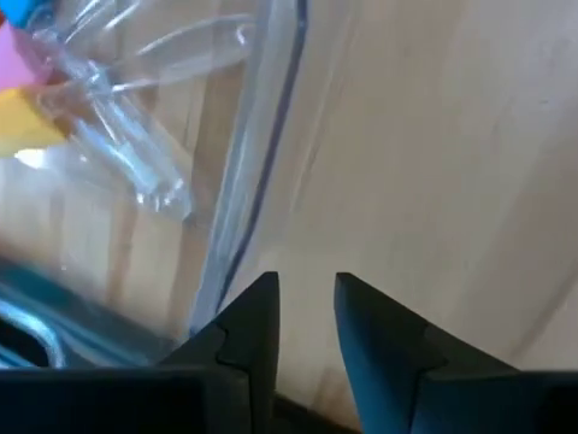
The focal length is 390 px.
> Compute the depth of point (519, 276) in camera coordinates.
0.16 m.
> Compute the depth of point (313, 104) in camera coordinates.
0.16 m.
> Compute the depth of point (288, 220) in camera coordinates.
0.18 m.
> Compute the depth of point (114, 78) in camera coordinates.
0.18 m.
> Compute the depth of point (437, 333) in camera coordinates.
0.07 m.
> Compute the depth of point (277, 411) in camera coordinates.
0.22 m.
